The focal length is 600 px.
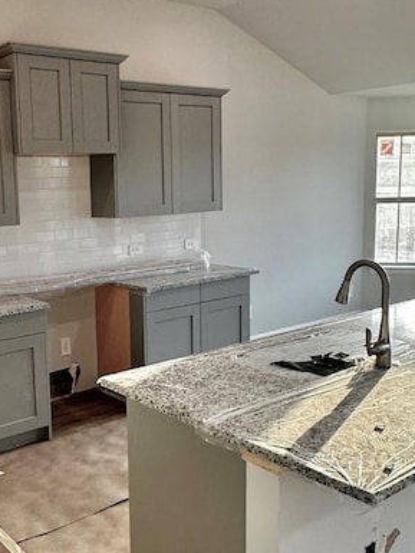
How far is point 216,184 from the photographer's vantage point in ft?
16.3

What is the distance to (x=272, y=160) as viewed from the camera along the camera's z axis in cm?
591

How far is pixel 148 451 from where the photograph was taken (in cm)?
214

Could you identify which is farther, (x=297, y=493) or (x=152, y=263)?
(x=152, y=263)

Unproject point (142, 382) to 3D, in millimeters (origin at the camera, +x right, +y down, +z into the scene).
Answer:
(-234, 372, 2101)

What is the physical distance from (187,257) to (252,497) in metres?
3.50

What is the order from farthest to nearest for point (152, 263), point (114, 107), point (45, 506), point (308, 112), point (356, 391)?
point (308, 112) → point (152, 263) → point (114, 107) → point (45, 506) → point (356, 391)

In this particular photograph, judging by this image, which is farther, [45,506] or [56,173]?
[56,173]

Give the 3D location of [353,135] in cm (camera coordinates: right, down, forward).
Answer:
(153, -152, 677)

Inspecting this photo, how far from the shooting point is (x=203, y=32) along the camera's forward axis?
202 inches

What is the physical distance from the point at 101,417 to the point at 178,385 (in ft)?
7.27

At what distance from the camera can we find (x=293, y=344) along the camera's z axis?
2.66m

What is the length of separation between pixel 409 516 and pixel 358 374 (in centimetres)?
49

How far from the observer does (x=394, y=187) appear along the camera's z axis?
23.2ft

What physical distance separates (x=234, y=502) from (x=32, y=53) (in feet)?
9.65

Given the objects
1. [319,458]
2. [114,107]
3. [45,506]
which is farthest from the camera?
[114,107]

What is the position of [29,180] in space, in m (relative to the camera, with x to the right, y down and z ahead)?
(-1.26, -0.68, 4.07)

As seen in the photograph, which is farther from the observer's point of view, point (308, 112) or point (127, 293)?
point (308, 112)

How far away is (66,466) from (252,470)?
199cm

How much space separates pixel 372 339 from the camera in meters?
2.75

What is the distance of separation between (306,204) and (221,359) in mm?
4163

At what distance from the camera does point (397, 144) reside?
6.97m

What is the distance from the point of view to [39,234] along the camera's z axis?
4173mm
